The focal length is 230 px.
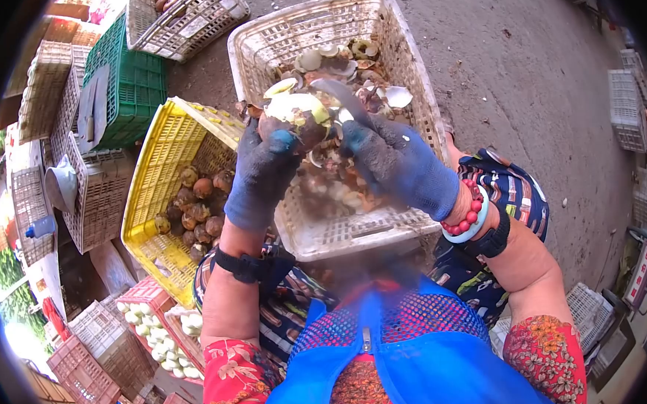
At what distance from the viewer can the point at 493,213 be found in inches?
7.47

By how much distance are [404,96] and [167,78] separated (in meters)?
0.87

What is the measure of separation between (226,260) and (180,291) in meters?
0.50

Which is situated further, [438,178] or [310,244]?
[310,244]

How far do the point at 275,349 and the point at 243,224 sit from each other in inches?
9.63

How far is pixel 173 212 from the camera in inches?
27.50

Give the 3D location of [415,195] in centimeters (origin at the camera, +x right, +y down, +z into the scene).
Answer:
(8.3, -0.6, 19.5)

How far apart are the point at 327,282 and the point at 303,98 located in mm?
677

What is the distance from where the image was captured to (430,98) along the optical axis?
0.35m

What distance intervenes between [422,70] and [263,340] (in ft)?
1.83

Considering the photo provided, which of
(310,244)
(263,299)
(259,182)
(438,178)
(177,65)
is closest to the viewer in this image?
(438,178)

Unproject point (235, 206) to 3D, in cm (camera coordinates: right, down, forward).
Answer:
(-10.1, 0.5, 24.7)

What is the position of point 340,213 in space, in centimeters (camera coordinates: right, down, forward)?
(4.7, 3.1, 63.4)

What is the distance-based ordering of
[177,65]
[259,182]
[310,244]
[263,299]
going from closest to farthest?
[259,182] → [263,299] → [310,244] → [177,65]

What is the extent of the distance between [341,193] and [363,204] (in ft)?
0.22

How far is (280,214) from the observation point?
0.44 metres

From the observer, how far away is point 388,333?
217 mm

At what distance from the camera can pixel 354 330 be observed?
23.6 centimetres

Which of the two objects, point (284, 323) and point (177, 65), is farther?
point (177, 65)

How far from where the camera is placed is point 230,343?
242mm

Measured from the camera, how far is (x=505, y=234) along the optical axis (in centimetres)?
18.6

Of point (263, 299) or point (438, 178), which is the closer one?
point (438, 178)

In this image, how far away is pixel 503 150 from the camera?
0.63 metres
